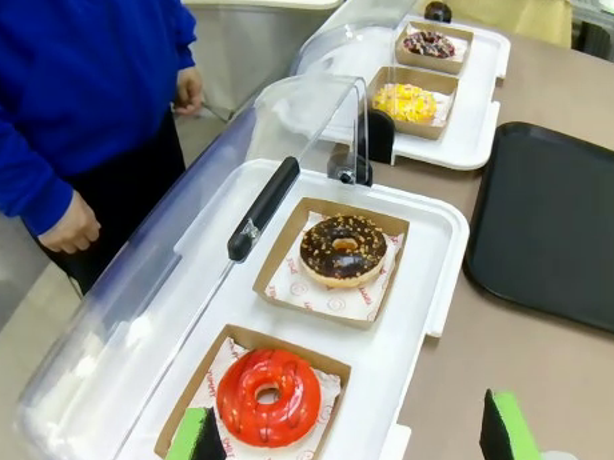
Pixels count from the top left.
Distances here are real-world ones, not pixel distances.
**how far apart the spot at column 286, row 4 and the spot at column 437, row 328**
About 92.1 cm.

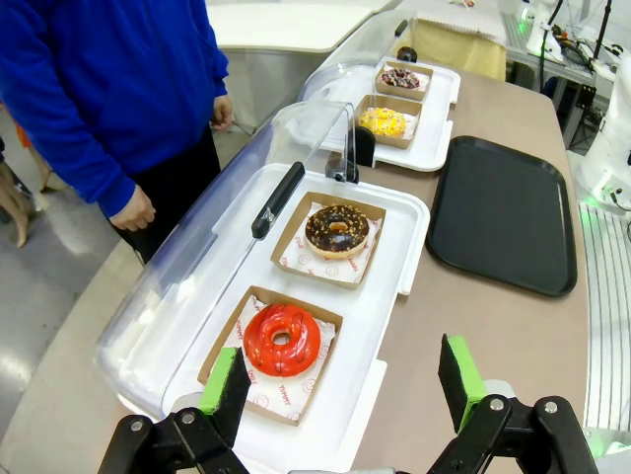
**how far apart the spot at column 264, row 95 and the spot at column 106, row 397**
About 174.8 cm.

